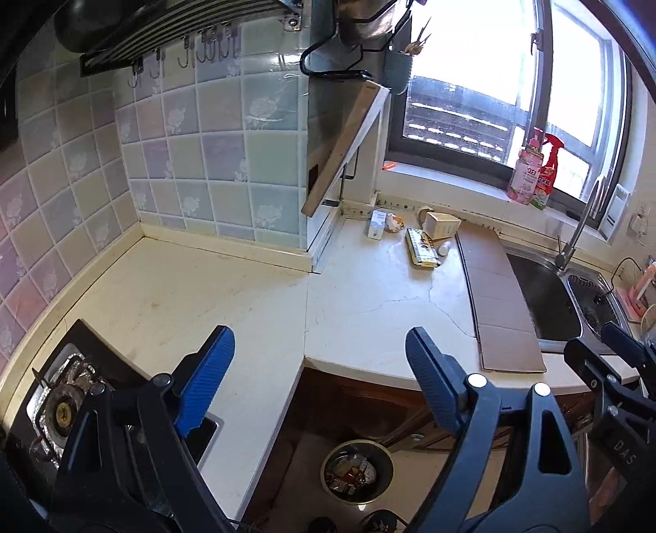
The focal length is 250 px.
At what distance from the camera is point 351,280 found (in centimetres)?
50.0

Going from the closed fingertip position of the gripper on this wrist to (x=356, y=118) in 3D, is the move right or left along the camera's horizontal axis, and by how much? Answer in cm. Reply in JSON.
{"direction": "right", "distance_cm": 4.6}

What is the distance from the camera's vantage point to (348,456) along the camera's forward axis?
746 mm

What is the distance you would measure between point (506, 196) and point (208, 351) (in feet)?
3.045

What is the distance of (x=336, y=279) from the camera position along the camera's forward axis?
1.642 ft

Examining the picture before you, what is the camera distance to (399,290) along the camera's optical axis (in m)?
0.483

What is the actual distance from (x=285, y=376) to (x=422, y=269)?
1.225ft

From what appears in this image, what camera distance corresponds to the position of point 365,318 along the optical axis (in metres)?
0.428

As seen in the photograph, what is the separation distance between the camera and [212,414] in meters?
0.277

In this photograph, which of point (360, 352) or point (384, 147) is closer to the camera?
point (360, 352)

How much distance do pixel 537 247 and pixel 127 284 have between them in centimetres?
124.4

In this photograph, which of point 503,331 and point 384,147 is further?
point 384,147

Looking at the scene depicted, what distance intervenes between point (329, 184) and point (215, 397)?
1.151ft

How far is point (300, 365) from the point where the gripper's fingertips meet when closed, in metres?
0.259

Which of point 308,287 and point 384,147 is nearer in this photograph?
point 308,287

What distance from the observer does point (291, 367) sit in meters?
0.350

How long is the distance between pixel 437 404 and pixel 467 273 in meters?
0.537

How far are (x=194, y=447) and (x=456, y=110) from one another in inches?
42.98

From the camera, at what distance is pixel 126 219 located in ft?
1.757

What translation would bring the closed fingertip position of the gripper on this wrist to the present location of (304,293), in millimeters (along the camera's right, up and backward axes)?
(-31, -32, -338)

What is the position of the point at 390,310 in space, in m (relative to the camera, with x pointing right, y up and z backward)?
(0.126, -0.097, -0.442)

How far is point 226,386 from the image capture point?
31.5 centimetres

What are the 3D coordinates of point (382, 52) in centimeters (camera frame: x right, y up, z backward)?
(14.0, 46.8, -42.4)

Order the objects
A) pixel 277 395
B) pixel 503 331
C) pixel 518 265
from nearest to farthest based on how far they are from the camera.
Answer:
pixel 277 395 → pixel 503 331 → pixel 518 265

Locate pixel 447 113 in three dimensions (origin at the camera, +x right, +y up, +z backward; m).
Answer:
(0.441, 0.503, -0.699)

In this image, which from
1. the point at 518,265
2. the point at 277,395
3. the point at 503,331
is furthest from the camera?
the point at 518,265

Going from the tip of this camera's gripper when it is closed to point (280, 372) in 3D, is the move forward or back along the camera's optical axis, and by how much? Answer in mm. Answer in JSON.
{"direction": "forward", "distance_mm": 211}
